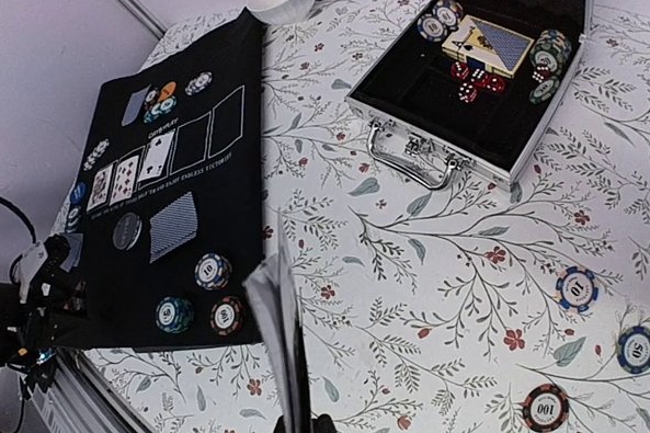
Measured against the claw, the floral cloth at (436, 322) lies right.
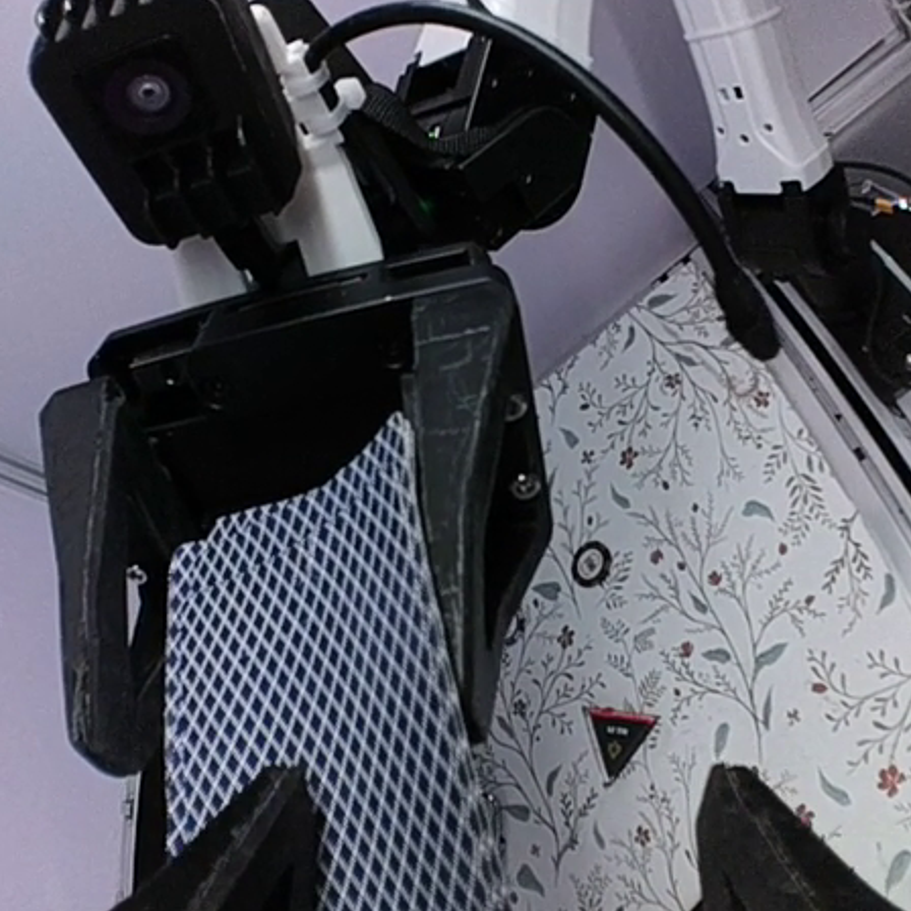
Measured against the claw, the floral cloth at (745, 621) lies right.
